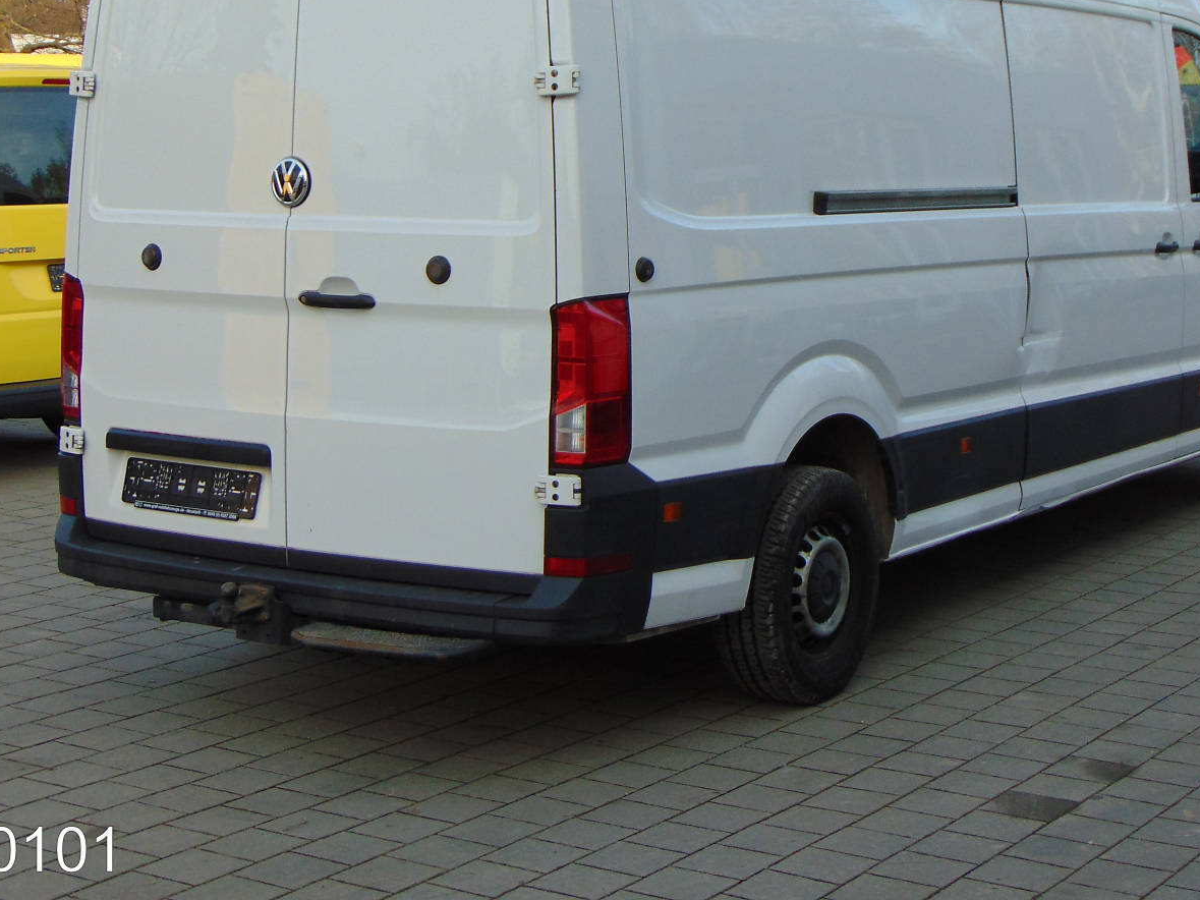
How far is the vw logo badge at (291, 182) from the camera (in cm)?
642.1
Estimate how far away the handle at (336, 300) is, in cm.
633.7
